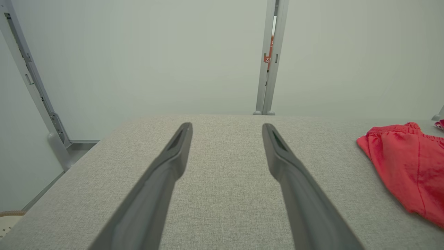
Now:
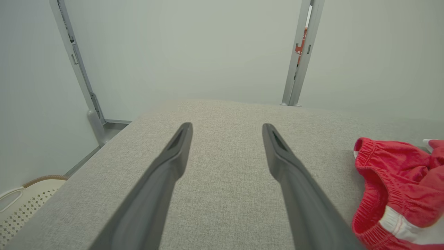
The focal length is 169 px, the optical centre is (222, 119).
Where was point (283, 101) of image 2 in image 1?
[257, 109]
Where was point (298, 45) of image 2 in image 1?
[266, 54]
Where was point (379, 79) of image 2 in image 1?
[342, 82]
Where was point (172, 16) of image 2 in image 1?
[138, 30]
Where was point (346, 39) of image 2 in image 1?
[309, 47]
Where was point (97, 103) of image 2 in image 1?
[61, 124]
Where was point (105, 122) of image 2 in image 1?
[71, 143]
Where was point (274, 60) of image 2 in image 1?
[244, 69]
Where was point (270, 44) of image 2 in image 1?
[239, 55]
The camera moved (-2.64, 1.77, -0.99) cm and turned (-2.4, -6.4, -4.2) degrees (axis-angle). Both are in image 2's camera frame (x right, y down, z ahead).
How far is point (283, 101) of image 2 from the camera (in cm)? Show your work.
Same point in image 1: (257, 109)
Lens distortion: small
With the camera's turn undone = (257, 109) rotated by (2.4, 6.4, 4.2) degrees = (278, 105)
Parallax in x = 278 - 283 = -5 px, too small to triangulate
Estimated depth ≈ 79.3 cm
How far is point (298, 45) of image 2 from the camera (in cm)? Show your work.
Same point in image 1: (266, 54)
Lens distortion: small
With the camera's turn undone = (266, 54) rotated by (2.4, 6.4, 4.2) degrees = (293, 47)
Parallax in x = 293 - 298 = -5 px, too small to triangulate
Estimated depth ≈ 67.1 cm
